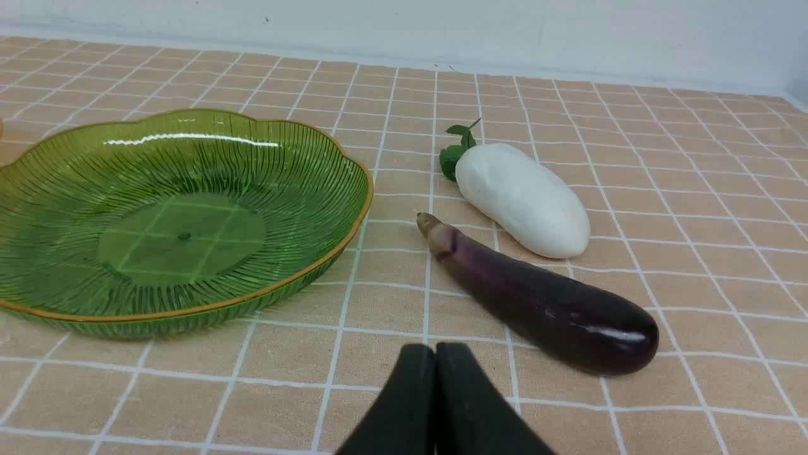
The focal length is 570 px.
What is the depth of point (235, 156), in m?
0.45
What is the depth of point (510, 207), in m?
0.41
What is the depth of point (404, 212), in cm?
44.4
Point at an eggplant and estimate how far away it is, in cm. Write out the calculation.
Location: (543, 303)
Edges: (440, 264), (654, 357)
Span in pixels = √((654 - 440)² + (357 - 264)²) = 233 px
Actual span ≈ 13.8 cm
Depth = focal length · actual span / span in pixels = 570 · 13.8 / 233 = 33.8 cm
